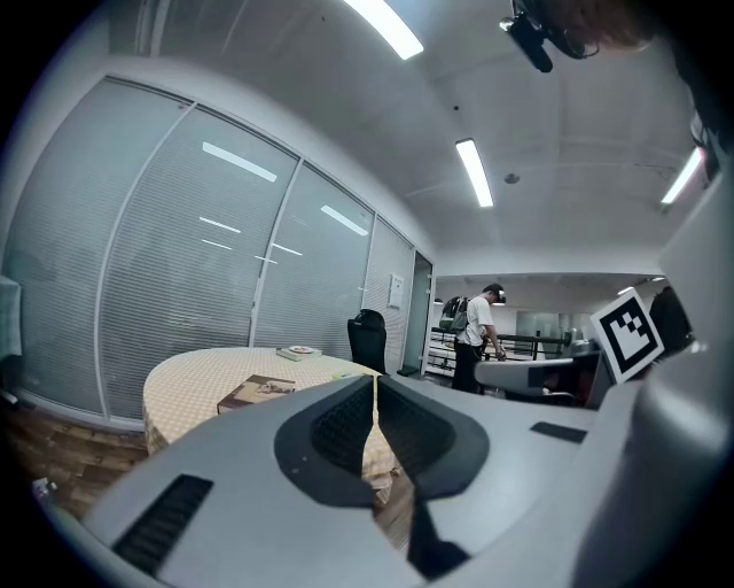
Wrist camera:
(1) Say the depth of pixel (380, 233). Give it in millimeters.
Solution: Roughly 2189 mm.
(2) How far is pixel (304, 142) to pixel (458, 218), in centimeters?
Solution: Roughly 302.9 cm.
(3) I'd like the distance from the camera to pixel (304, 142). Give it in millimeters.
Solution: Roughly 1298 mm.
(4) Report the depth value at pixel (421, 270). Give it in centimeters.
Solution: Roughly 337.0 cm.
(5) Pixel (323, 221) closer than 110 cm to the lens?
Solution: Nope.
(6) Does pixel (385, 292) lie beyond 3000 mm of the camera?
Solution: Nope.
